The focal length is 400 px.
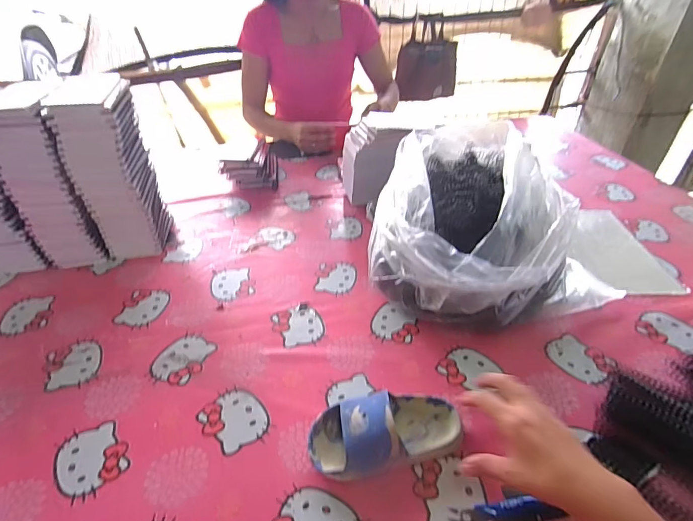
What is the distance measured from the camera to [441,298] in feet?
1.898

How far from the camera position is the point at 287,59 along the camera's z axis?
1255 mm

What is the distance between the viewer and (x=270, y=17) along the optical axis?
1.181m

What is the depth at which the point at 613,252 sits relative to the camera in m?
0.792

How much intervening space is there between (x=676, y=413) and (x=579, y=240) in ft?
1.469

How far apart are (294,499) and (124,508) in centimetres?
17.9

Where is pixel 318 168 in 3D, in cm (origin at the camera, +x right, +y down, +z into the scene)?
(-7.4, -24.2, 104.8)

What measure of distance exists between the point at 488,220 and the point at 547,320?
180 mm

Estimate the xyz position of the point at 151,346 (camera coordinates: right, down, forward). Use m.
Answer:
(-0.287, 0.127, 0.586)

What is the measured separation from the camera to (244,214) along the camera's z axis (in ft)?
2.845

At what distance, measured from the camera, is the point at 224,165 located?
0.921 m

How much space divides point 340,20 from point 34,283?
1077mm

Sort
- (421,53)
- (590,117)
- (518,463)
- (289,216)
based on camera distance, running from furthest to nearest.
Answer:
(590,117)
(421,53)
(289,216)
(518,463)

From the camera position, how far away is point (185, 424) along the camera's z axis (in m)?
0.493

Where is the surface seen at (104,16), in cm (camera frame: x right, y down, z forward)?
(-86.1, -86.4, 139.9)

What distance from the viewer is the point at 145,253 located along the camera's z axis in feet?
2.418

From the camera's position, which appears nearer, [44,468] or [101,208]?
[44,468]

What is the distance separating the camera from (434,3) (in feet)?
5.428

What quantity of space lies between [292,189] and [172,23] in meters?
1.008

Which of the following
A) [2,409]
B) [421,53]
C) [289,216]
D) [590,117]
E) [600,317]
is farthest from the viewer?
[590,117]

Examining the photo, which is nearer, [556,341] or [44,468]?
[44,468]

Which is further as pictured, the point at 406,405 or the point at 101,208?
the point at 101,208

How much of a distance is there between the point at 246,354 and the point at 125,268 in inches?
12.61
